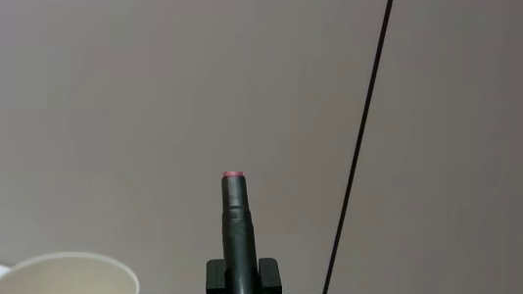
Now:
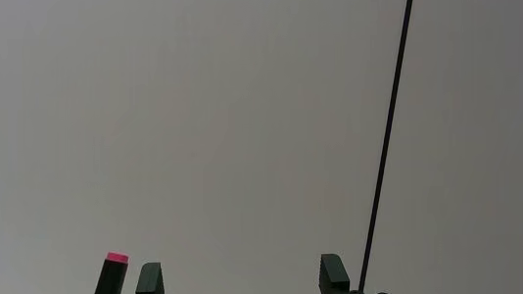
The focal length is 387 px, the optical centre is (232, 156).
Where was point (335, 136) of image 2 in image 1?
[319, 115]
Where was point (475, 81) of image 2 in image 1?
[448, 71]
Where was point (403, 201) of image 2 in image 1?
[377, 177]
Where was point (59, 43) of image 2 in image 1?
[75, 20]
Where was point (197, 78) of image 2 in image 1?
[197, 57]
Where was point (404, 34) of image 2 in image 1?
[385, 25]
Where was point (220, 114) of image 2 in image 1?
[217, 90]
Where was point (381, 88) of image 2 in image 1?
[362, 74]
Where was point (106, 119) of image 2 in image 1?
[115, 90]
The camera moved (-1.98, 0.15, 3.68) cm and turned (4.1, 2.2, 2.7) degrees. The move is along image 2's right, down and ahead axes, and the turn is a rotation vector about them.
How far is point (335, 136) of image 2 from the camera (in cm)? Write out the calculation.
Same point in image 1: (319, 115)
Lens distortion: small
Without the rotation = (319, 115) rotated by (-4.1, -2.2, -2.7) degrees = (302, 139)
Disparity in x = 302 - 335 = -33 px
Pixels from centre = 302 - 232 = 70 px
Depth = (focal length * move right - pixels from centre * move ahead) / disparity = (387 * (-1.98) - 70 * 3.68) / (-33) = (-766.26 - 257.6) / (-33) = -1023.86 / (-33) = 31.0 cm
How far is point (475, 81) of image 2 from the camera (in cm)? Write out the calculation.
Same point in image 1: (448, 71)
Lens distortion: small
Without the rotation = (448, 71) rotated by (-4.1, -2.2, -2.7) degrees = (423, 92)
Disparity in x = 423 - 475 = -52 px
Pixels from centre = 423 - 232 = 191 px
Depth = (focal length * move right - pixels from centre * move ahead) / disparity = (387 * (-1.98) - 191 * 3.68) / (-52) = (-766.26 - 702.88) / (-52) = -1469.14 / (-52) = 28.3 cm
